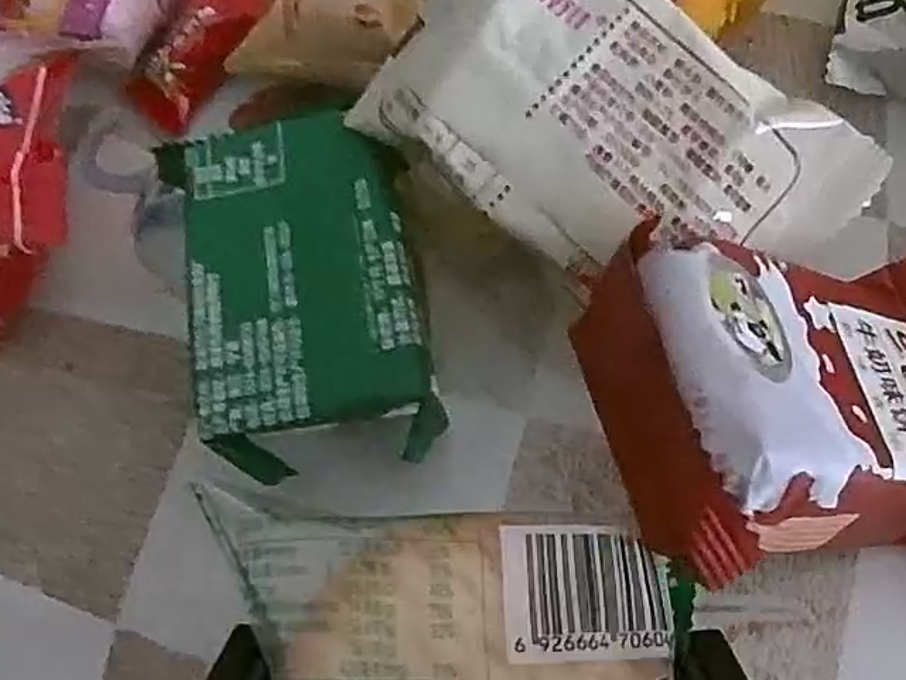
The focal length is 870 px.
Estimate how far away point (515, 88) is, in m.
0.143
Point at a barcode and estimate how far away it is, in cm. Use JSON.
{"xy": [581, 590], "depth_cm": 10.8}
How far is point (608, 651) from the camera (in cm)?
10.6
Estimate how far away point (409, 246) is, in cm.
15.7
